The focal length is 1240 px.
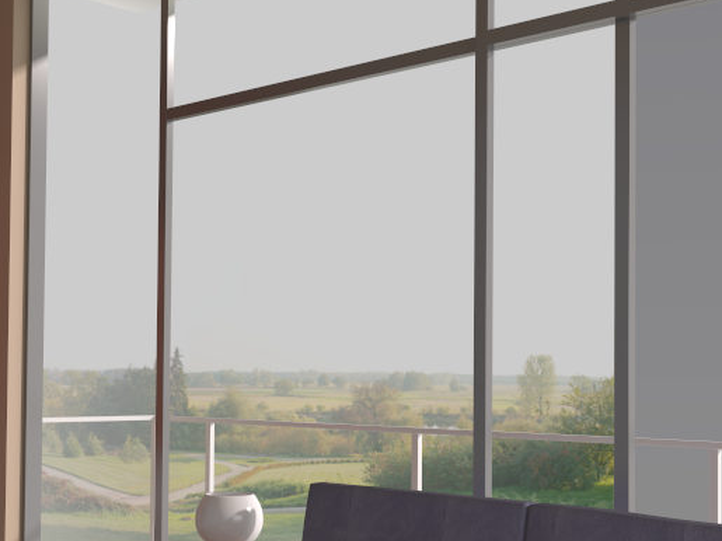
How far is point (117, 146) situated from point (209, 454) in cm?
1740

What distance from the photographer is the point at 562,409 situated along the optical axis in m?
23.5

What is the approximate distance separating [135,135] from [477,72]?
19339 mm

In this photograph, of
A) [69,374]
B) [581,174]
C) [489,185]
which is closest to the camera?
[489,185]

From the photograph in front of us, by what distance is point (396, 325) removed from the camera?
23.2 metres

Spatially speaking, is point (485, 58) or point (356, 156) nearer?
point (485, 58)

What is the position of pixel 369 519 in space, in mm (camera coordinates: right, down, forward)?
(26, 751, 3720)

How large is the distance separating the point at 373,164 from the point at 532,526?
20.2 meters

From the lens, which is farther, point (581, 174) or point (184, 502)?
point (581, 174)

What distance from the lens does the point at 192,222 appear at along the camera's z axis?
22.8m

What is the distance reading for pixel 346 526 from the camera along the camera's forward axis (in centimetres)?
377

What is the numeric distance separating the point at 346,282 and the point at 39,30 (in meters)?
17.2

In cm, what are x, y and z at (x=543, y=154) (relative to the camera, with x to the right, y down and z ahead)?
(344, -217, 2383)

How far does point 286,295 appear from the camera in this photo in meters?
23.0

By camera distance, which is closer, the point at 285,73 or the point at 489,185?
the point at 489,185

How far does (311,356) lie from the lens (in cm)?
2293

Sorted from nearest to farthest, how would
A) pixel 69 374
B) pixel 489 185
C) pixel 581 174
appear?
1. pixel 489 185
2. pixel 69 374
3. pixel 581 174

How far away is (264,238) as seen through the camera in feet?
75.4

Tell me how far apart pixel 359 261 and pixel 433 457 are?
12.8 ft

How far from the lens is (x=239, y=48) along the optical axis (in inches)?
914

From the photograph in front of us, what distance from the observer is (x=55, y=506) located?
22066 millimetres

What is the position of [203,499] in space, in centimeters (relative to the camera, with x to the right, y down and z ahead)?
(-51, 75, 401)

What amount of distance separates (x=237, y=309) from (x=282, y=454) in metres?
2.81
